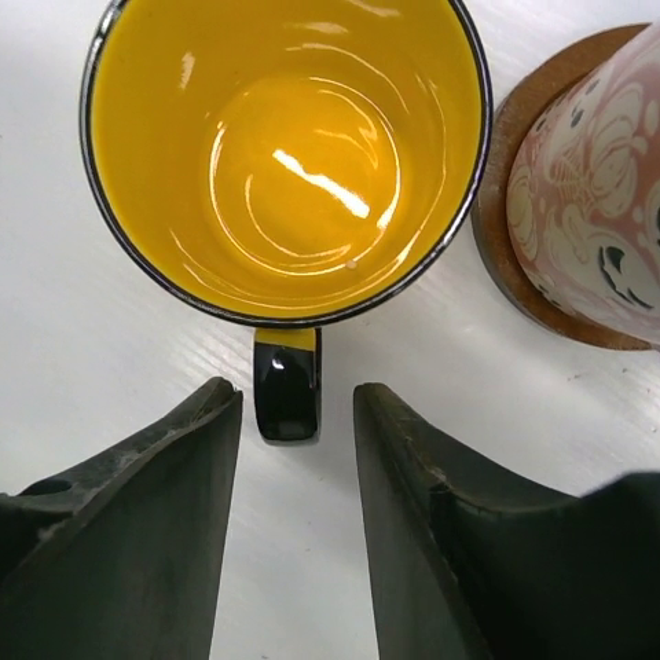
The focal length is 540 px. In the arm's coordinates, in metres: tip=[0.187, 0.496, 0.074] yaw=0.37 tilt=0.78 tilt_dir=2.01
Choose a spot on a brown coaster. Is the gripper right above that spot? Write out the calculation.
Brown coaster: at (578, 61)
Spot straight below the gripper: (295, 393)
Error right in the image ≈ 0.091 m
Error up in the image ≈ 0.104 m
Image right, in the arm's axes = (cos(yaw), sin(yaw)) = (cos(0.37), sin(0.37)) = (0.932, 0.362)
Image up, in the arm's axes = (-sin(yaw), cos(yaw)) = (-0.362, 0.932)
Move = error right × image right + error up × image up = 0.091 × (0.932, 0.362) + 0.104 × (-0.362, 0.932) = (0.047, 0.130) m
New position = tip + move = (0.187, 0.496) + (0.047, 0.130) = (0.234, 0.626) m
Length of the move = √(0.047² + 0.130²) = 0.138 m
Lined up (within 0.02 m)? 0.138 ≥ 0.02, so no
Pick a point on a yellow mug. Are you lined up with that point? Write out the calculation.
Yellow mug: at (248, 198)
Spot straight below the gripper: (295, 393)
Error right in the image ≈ -0.014 m
Error up in the image ≈ 0.054 m
Image right, in the arm's axes = (cos(yaw), sin(yaw)) = (cos(0.37), sin(0.37)) = (0.932, 0.362)
Image up, in the arm's axes = (-sin(yaw), cos(yaw)) = (-0.362, 0.932)
Move = error right × image right + error up × image up = -0.014 × (0.932, 0.362) + 0.054 × (-0.362, 0.932) = (-0.033, 0.045) m
New position = tip + move = (0.187, 0.496) + (-0.033, 0.045) = (0.154, 0.541) m
Length of the move = √((-0.033)² + 0.045²) = 0.056 m
Lined up (within 0.02 m)? 0.056 ≥ 0.02, so no
